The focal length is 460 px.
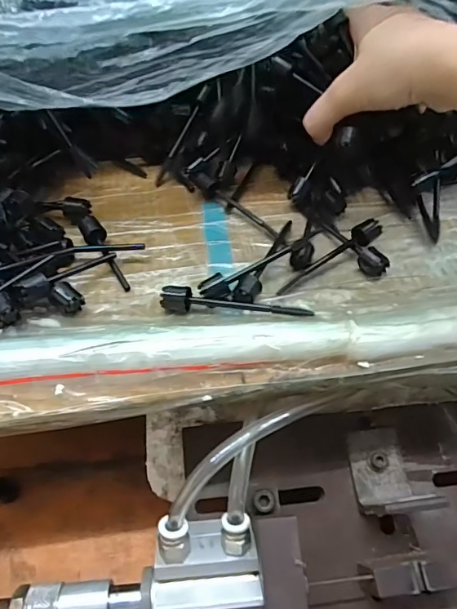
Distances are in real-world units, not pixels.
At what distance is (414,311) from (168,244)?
0.162 m

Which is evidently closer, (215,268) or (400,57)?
(400,57)

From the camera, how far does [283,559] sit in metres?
0.215

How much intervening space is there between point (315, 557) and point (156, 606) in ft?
0.364

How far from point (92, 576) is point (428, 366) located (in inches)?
9.87

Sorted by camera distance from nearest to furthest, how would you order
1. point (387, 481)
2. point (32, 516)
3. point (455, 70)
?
point (455, 70) → point (387, 481) → point (32, 516)

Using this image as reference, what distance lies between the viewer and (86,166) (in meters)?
0.333

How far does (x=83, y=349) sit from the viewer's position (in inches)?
9.21

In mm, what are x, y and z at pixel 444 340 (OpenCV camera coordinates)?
(116, 20, 246)

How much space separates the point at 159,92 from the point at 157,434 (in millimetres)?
222

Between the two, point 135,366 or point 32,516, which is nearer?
point 135,366

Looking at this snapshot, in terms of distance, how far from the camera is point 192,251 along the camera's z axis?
12.07 inches

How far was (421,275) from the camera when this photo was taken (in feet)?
0.976

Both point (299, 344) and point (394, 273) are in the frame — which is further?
point (394, 273)

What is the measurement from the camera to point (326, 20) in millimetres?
287

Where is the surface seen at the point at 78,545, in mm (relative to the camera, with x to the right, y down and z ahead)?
(-102, 165, 312)

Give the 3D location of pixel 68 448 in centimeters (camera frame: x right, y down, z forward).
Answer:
(-12.3, 11.1, 35.3)

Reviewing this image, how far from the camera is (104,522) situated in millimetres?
321

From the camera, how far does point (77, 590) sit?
0.235m

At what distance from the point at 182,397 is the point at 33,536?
6.92 inches

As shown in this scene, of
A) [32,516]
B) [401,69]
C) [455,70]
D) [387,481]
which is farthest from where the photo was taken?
[32,516]

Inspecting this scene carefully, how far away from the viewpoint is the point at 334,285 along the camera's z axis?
288 millimetres

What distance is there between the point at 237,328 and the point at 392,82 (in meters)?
0.164
